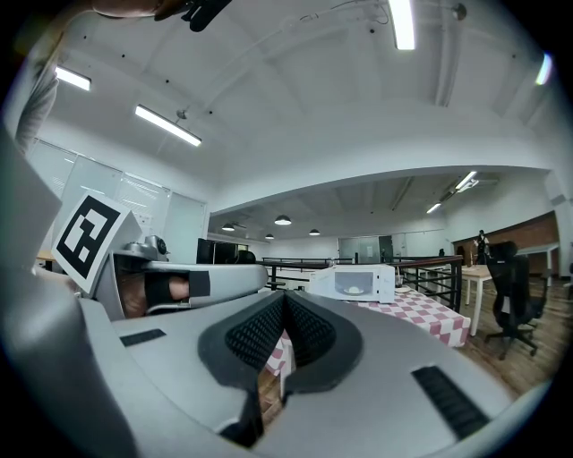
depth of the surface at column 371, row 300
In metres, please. The camera sees the surface at column 371, row 300 at a depth of 0.803m.
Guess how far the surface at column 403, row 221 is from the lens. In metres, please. The camera sees the surface at column 403, row 221 at a depth of 4.935m.
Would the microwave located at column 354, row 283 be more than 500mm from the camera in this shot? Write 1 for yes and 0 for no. 1
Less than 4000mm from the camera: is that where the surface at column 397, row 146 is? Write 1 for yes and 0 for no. 1
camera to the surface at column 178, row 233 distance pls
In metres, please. The distance from the camera to the surface at column 178, row 233 is 2.617m.
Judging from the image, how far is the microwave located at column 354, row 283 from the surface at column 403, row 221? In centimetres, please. Taking depth into account, the microwave located at column 354, row 283 and the surface at column 403, row 221 are 612.2cm apart.
